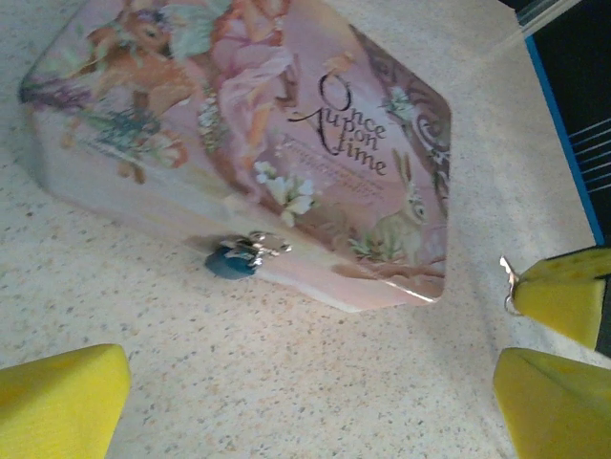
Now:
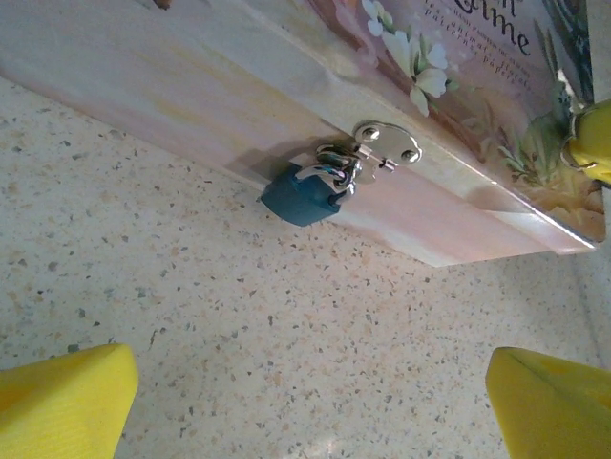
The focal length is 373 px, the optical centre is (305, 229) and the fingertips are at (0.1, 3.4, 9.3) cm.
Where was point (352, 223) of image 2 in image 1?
[276, 281]
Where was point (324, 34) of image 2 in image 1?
[225, 190]
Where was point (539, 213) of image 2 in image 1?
[380, 280]
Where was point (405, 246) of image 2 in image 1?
[319, 297]
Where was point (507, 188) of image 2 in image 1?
[352, 265]
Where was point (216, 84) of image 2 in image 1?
[171, 208]
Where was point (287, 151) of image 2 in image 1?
[217, 238]
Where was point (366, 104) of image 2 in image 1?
[251, 224]
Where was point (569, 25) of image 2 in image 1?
[429, 146]
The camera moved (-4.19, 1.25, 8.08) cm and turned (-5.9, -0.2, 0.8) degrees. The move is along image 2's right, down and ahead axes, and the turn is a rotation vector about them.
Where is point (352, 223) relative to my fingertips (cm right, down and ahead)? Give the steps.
Same point in image 1: (276, 281)
Lens distortion: small
With the camera's turn undone = (276, 281) rotated by (5.9, 0.2, -0.8) degrees = (278, 243)
Parallax in x = 278 - 352 = -74 px
Pixels from centre = 278 - 305 = -27 px
Depth = (focal length * move right - pixels from centre * move ahead) / parallax = (373 * (-4.19) - (-27) * 8.08) / (-74) = (-1562.87 - (-218.16)) / (-74) = -1344.71 / (-74) = 18.2 cm
Right of the camera = (x - centre x) * depth / focal length = (352 - 305) * 18.2 / 373 = 2.3 cm
Down from the camera = (y - centre y) * depth / focal length = (223 - 229) * 18.2 / 373 = -0.3 cm
From the fingertips = (right, down, depth) - fingertips = (2.3, -0.3, 18.2) - (0.1, 3.4, 9.3) = (2.2, -3.7, 8.9) cm
Between the fingers? no
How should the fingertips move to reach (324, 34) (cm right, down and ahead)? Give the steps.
Same point in image 1: (225, 190)
Lens distortion: small
With the camera's turn undone = (225, 190) rotated by (5.9, 0.2, -0.8) degrees = (224, 152)
Parallax in y = 152 - 34 = 118 px
Pixels from centre = 152 - 229 = -77 px
Depth = (focal length * move down - pixels from centre * move ahead) / parallax = (373 * 1.25 - (-77) * 8.08) / 118 = (466.25 - (-622.16)) / 118 = 1088.41 / 118 = 9.2 cm
Right of the camera = (x - centre x) * depth / focal length = (324 - 305) * 9.2 / 373 = 0.5 cm
Down from the camera = (y - centre y) * depth / focal length = (34 - 229) * 9.2 / 373 = -4.8 cm
From the fingertips = (right, down, depth) - fingertips = (0.5, -4.8, 9.2) - (0.1, 3.4, 9.3) = (0.4, -8.2, -0.1) cm
Between the fingers? no
